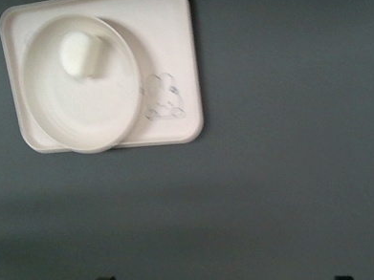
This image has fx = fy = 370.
### Would you say the bun at (82, 53) is wider than 0.03 m? Reply YES or NO.
YES

### What's the spatial distance between the tray at (171, 35) and the bun at (82, 53)?
0.137 m

